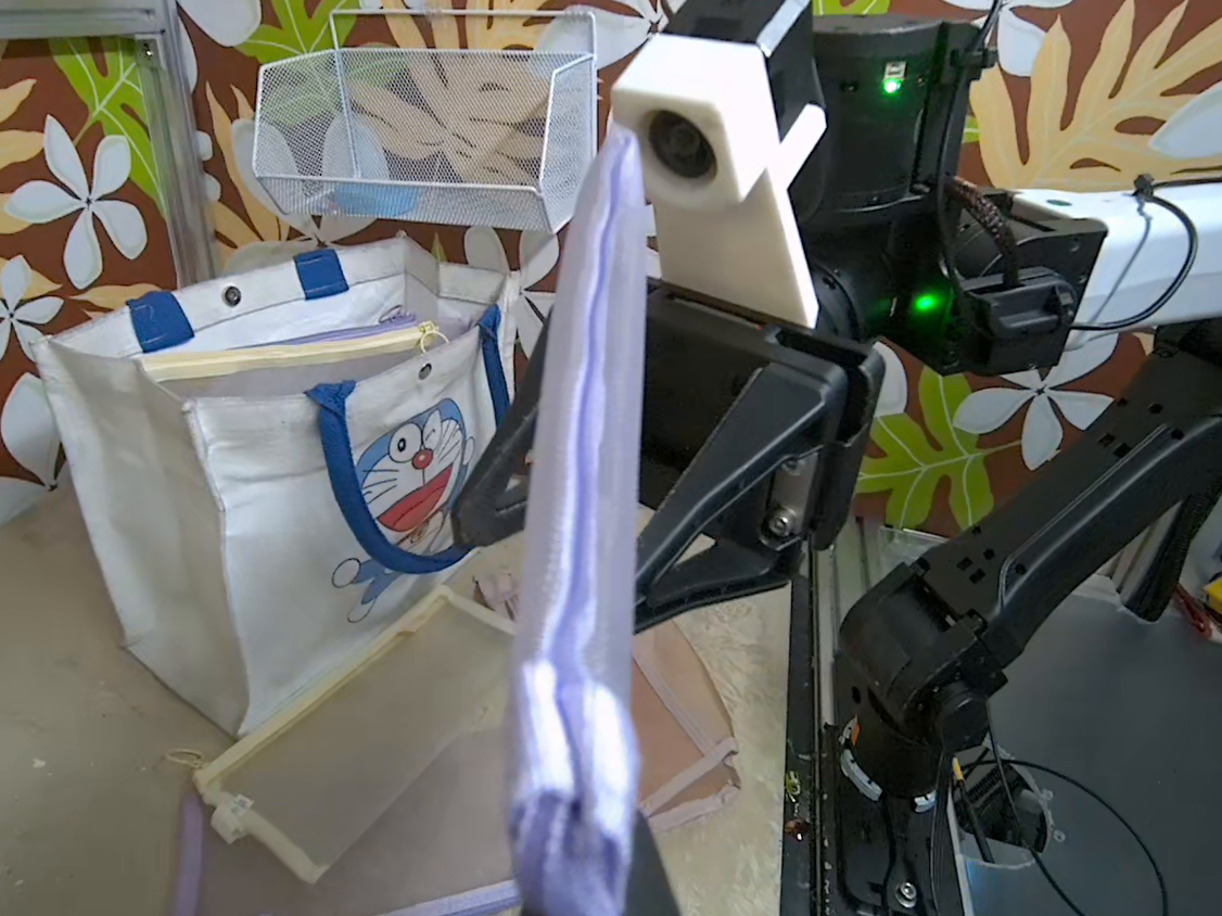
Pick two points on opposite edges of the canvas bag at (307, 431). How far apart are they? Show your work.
Physical size ~ 29.3 cm
Opposite edges: (260, 268), (370, 643)
Size in the image = sqrt((370 - 260)**2 + (643 - 268)**2) = 391 px
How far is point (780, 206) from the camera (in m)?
0.19
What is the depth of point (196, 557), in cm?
47.1
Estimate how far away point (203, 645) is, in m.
0.51
